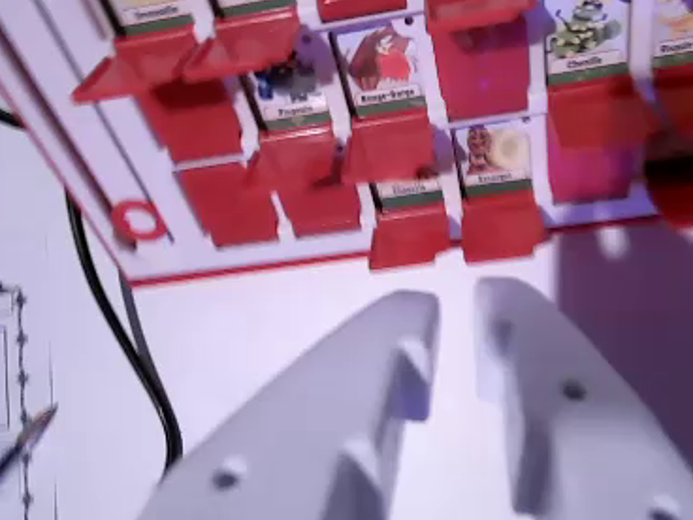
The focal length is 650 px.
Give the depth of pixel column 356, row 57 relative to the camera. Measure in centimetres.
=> 19.9 centimeters
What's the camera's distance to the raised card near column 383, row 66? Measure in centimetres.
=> 20.0 centimeters
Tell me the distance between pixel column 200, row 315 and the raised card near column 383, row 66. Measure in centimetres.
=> 12.8 centimeters
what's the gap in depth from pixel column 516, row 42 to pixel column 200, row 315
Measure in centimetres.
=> 8.5 centimeters
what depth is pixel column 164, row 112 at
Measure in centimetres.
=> 21.0 centimeters
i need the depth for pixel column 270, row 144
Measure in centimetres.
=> 21.3 centimeters
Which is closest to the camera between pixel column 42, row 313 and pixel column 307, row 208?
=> Pixel column 307, row 208
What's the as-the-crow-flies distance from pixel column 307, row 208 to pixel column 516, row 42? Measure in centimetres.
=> 9.1 centimeters
